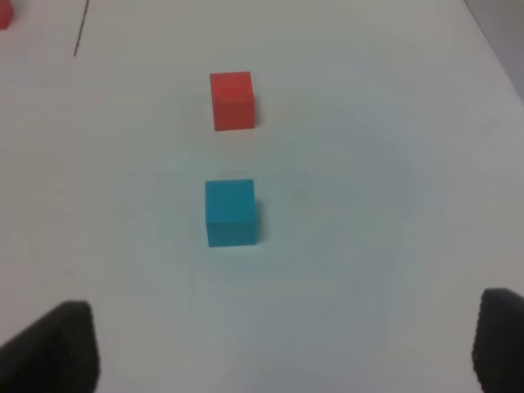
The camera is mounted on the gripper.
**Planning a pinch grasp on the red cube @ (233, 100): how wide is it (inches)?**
1.6in

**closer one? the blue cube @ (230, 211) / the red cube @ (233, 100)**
the blue cube

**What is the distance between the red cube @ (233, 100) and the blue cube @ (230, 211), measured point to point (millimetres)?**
135mm

